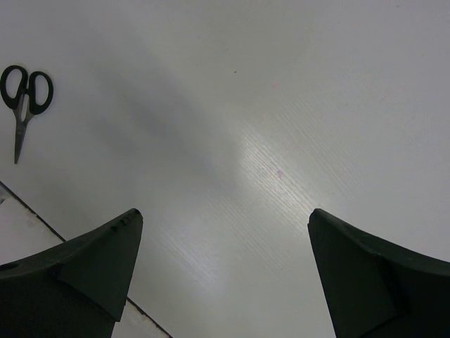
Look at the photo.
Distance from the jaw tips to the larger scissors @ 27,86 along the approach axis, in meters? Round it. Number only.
0.21
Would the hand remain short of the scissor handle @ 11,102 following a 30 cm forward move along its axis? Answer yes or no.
no
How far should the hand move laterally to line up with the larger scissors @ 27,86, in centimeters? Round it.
24 left
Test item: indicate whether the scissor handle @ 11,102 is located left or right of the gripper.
left
